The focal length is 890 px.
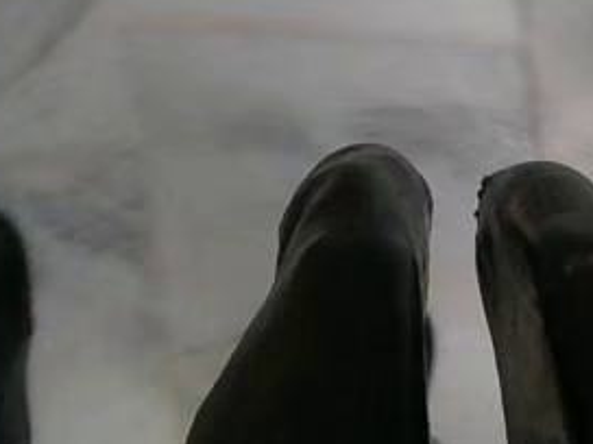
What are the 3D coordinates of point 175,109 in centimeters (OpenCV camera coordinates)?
(-8.6, -8.2, 65.5)

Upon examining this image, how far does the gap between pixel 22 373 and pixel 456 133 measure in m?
0.354

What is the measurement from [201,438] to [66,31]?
2.043 feet

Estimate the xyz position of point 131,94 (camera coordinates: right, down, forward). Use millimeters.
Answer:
(-118, -93, 660)

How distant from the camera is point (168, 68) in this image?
2.142 feet

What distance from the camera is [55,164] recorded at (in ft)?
2.218

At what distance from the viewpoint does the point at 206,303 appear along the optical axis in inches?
26.28

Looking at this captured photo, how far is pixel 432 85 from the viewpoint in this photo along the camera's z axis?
0.625 meters

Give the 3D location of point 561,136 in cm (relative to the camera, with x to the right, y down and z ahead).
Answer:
(19.0, -6.1, 61.6)

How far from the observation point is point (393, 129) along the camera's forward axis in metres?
0.633

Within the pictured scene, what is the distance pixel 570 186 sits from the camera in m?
0.086

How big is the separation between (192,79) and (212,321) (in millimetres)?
176

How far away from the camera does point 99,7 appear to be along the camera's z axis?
65.8 centimetres

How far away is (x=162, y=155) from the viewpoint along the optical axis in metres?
0.661

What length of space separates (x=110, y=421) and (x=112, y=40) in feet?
0.917

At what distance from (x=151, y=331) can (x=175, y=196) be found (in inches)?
3.96

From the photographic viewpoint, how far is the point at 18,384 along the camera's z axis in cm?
66.6
